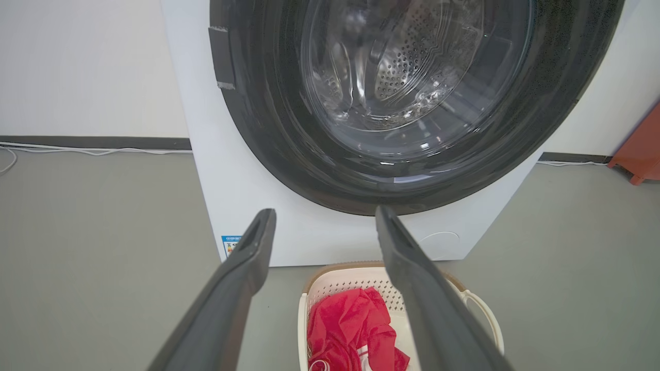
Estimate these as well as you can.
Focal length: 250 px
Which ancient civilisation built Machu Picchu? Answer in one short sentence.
Machu Picchu was built by the Inca.
How far is point (100, 300) from where the picture was taken? (Unit: cm)
50.3
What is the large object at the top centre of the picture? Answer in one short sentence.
It is a front-loading washing machine.
Camera distance of the basket at (335, 288)? (Unit: cm)
49.2
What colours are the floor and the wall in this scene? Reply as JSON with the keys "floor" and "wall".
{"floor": "grey", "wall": "white"}
Check whether the distance from the camera to point (542, 86) is below 84 cm. (Y/N)
Y
At what distance from the camera does point (59, 253) appear? (Unit: cm)
56.8
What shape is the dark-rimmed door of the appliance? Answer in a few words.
Round, like a circle.
